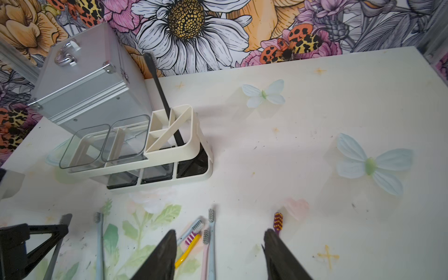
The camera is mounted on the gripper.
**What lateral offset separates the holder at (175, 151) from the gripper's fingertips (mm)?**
Something like 65 mm to the left.

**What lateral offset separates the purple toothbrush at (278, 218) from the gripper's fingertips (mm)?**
Something like 88 mm to the right.

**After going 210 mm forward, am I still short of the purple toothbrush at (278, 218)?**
no

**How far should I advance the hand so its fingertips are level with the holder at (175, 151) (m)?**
0.132 m along the approach axis.

